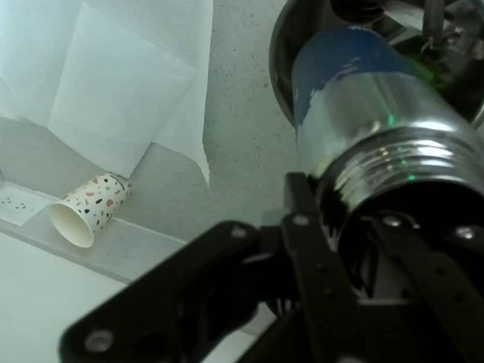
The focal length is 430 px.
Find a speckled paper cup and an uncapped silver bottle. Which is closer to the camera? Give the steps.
Speckled paper cup: pixel (93, 205), depth ≈ 64.6 cm
Uncapped silver bottle: pixel (386, 105), depth ≈ 16.2 cm
Depths: 16.2 < 64.6
Closer: uncapped silver bottle
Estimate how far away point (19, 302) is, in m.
0.666
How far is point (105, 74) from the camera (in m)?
0.559
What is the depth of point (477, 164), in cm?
14.5
